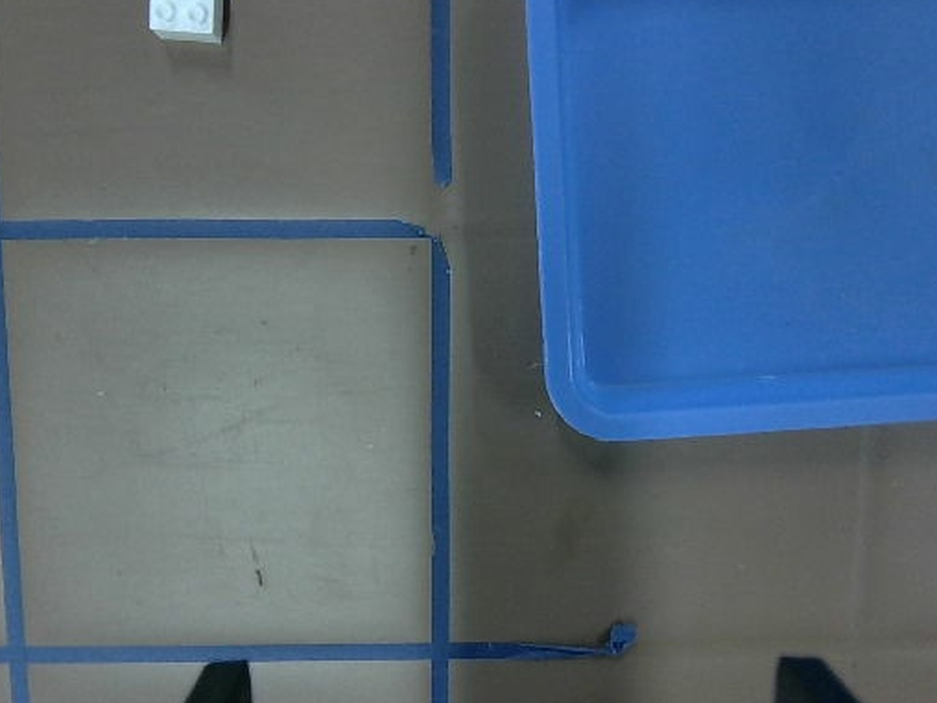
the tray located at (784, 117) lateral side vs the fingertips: right
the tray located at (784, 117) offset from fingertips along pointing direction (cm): 30.9
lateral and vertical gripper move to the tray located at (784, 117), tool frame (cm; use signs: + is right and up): [16.4, 15.5]
